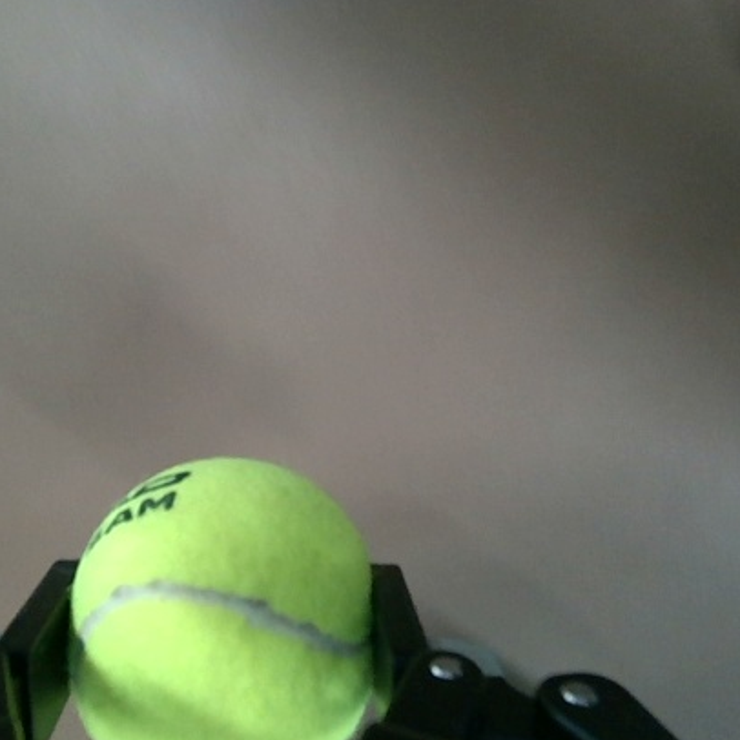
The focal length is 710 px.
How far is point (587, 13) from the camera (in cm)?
25.7
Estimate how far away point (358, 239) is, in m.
0.27
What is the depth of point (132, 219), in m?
0.28
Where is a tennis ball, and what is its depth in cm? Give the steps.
Pixel: (223, 587)
Endpoints: (73, 616), (369, 616)
Size in pixels = 369 - 73 = 296 px
True size ~ 5.5 cm
Depth = focal length * true size / size in pixels = 710 * 5.5 / 296 = 13.2 cm
